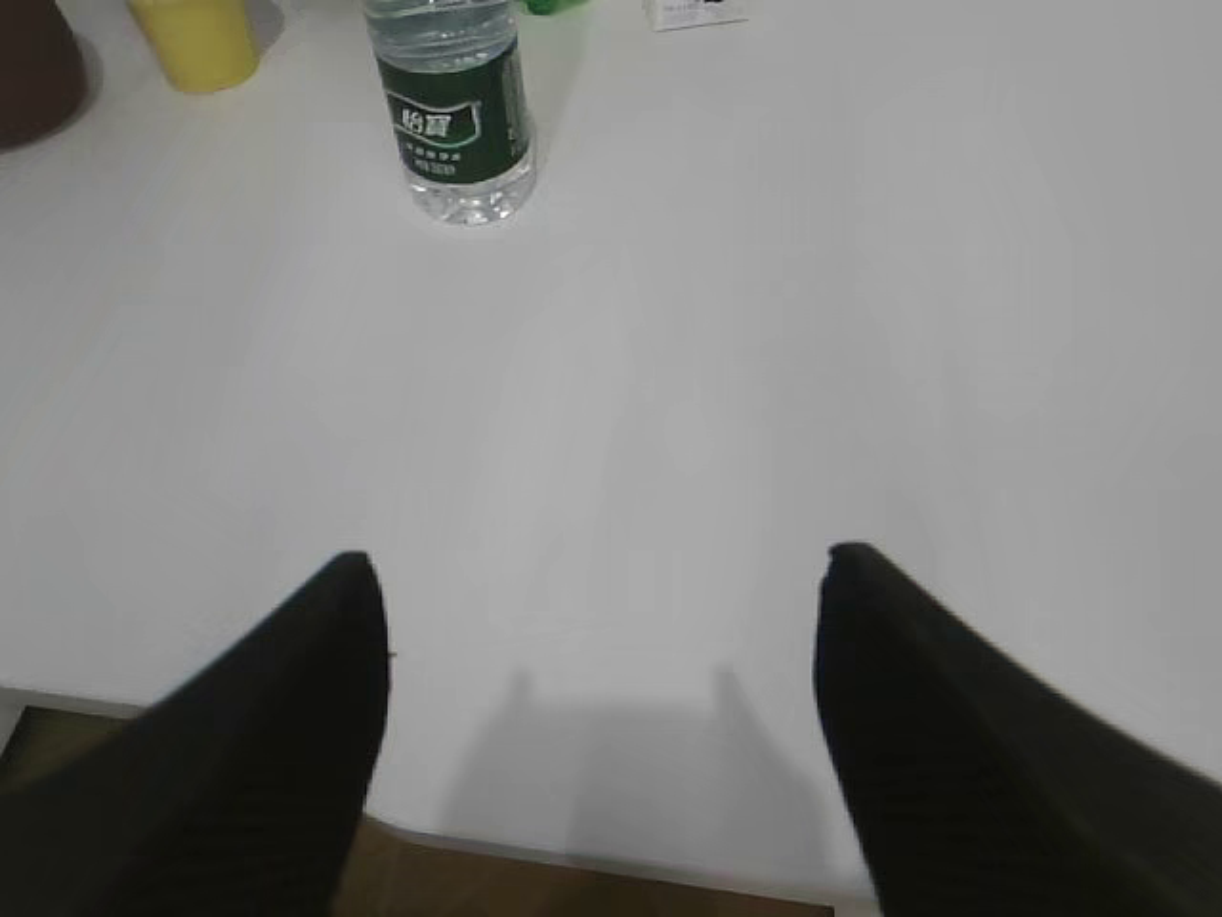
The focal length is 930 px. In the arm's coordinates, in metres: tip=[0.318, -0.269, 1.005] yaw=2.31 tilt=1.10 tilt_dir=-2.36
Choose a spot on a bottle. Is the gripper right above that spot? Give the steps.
Bottle: pixel (447, 52)
Spot straight below the gripper: (660, 912)
Offset right in the picture: about -0.062 m
Offset up in the picture: about 0.277 m
Picture right, in the arm's axes = (cos(yaw), sin(yaw)) = (cos(2.31), sin(2.31)) = (-0.674, 0.739)
Picture up, in the arm's axes = (-sin(yaw), cos(yaw)) = (-0.739, -0.674)
Move = offset right * picture right + offset up * picture up = -0.062 * (-0.674, 0.739) + 0.277 * (-0.739, -0.674) = (-0.163, -0.233) m
Target = tip + move = (0.318, -0.269) + (-0.163, -0.233) = (0.155, -0.502) m
Distance to move = sqrt((-0.163)^2 + (-0.233)^2) = 0.284 m
Lined up (within 0.02 m)? 0.284 >= 0.02, so no
